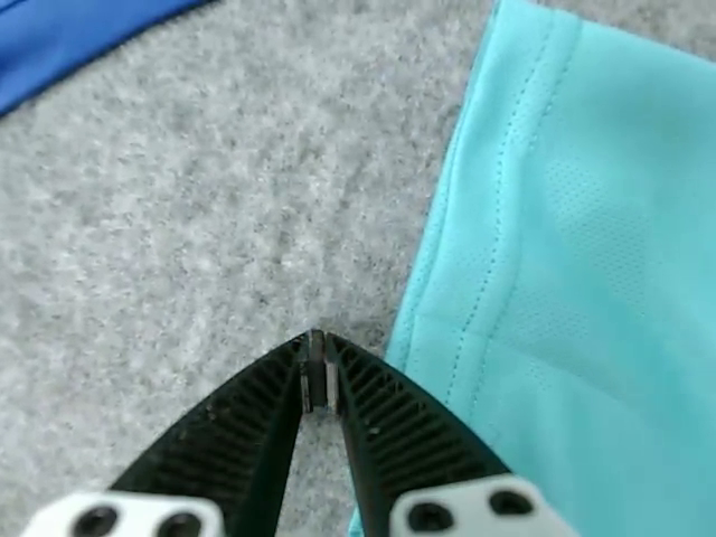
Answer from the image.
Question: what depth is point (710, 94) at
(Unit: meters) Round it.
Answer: Approximately 0.12 meters

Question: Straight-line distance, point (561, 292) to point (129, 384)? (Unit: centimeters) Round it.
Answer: Approximately 11 centimeters

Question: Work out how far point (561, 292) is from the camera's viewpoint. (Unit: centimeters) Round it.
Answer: Approximately 12 centimeters

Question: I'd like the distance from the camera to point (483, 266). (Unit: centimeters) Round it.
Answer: Approximately 12 centimeters

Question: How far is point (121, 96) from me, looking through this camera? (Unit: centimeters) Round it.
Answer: Approximately 12 centimeters

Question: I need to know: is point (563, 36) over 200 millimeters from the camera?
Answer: No

